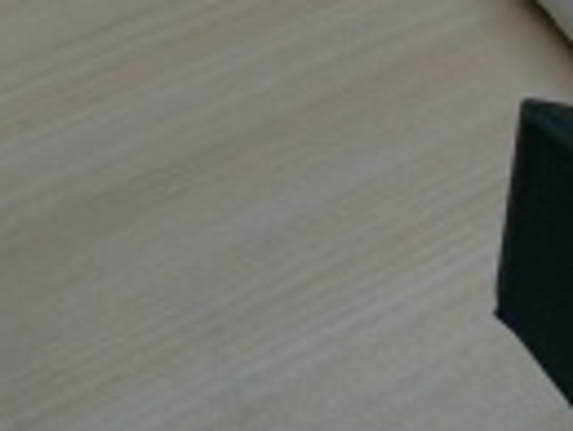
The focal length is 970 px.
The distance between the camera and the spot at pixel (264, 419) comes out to 6.8 inches.
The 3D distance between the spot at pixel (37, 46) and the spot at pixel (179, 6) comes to 1.4 inches.
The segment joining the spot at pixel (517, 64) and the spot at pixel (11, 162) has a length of 4.6 inches.
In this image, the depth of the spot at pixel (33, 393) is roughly 6.7 inches.
